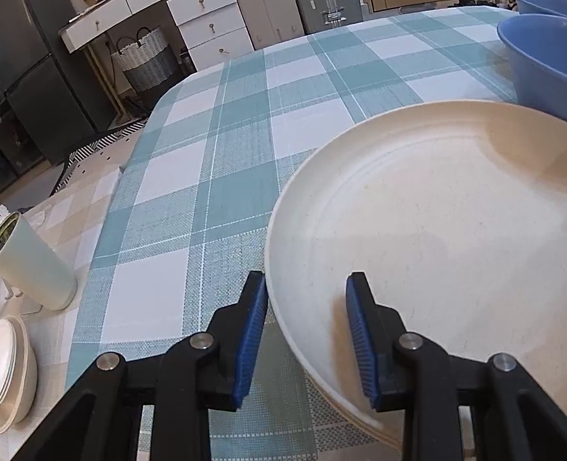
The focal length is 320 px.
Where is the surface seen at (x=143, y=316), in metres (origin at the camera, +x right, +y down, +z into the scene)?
(-0.112, 0.070, 0.227)

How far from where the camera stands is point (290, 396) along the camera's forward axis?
0.160 meters

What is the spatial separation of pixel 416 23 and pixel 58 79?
218.9 cm

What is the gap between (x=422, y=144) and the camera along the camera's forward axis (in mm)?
179

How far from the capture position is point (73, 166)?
1.838 meters

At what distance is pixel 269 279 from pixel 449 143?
14.3 cm

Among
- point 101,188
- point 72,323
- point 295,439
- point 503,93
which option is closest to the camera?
point 295,439

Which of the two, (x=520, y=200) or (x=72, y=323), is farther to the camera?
(x=72, y=323)

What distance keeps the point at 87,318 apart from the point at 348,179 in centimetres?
25.4

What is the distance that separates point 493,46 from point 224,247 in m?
0.463

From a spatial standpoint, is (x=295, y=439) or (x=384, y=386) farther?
(x=295, y=439)

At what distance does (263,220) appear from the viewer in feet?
0.829

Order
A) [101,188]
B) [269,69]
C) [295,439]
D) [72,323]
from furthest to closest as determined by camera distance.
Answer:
[101,188] → [269,69] → [72,323] → [295,439]

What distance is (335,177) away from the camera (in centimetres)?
17.5

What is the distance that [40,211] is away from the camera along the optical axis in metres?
0.629

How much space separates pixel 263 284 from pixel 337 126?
0.754ft

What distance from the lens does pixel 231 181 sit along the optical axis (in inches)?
11.75

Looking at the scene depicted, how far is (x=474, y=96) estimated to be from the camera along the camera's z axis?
268 millimetres

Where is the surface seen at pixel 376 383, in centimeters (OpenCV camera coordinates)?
(2.1, 3.7, 6.6)

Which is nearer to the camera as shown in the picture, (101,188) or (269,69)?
(269,69)

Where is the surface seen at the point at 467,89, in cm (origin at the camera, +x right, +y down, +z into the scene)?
(20.2, -15.2, 27.8)

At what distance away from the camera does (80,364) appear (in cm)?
21.1

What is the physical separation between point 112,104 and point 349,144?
248.7cm
